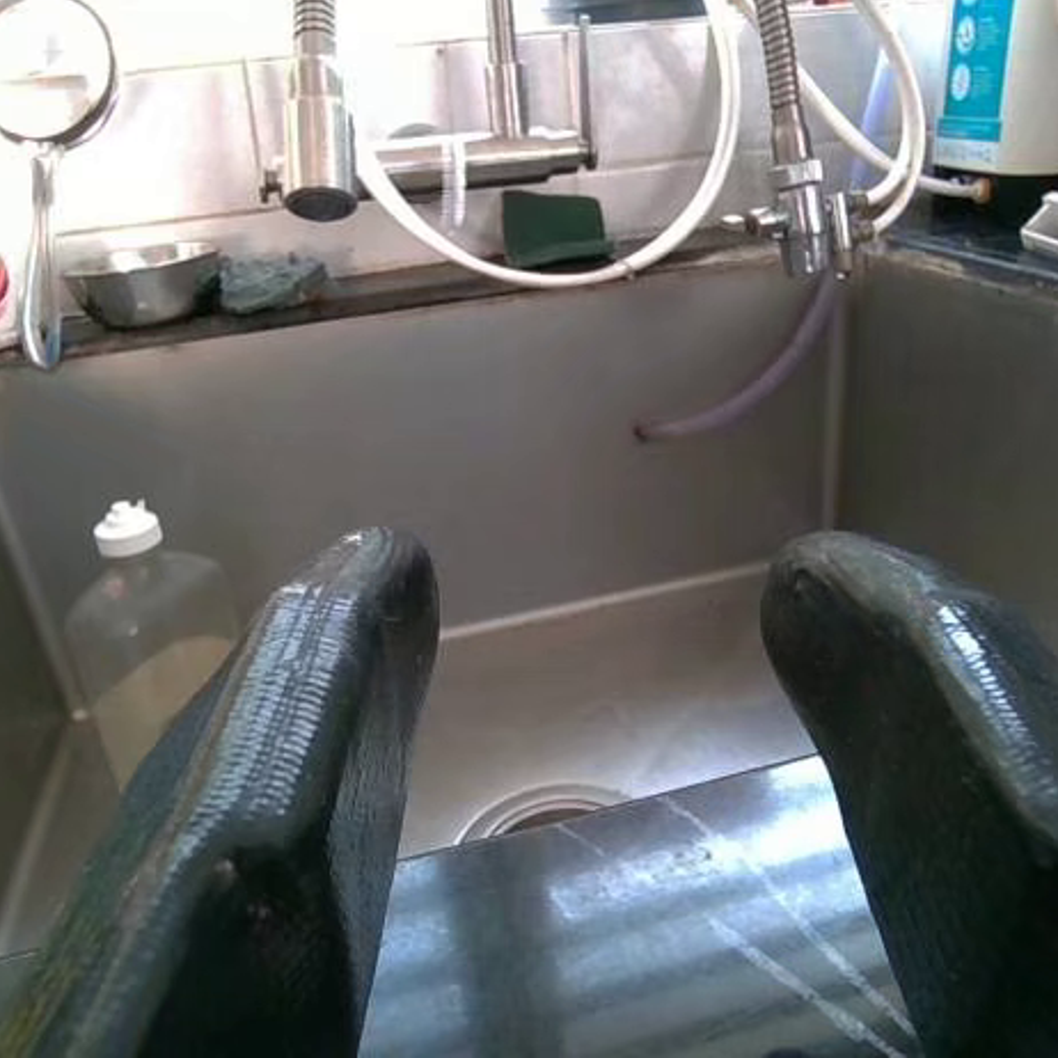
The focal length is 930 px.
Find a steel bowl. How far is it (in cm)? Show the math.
Position in the image: (131, 289)
Endpoints: (76, 296), (219, 276)
Apparent size = √((219 − 76)² + (296 − 276)²) = 144 px
Real size ≈ 7.1 cm
Depth = focal length × real size ÷ apparent size = 930 × 7.1 ÷ 144 = 45.9 cm
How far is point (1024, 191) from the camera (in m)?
0.515
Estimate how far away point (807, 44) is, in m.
0.559
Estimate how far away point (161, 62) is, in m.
0.487
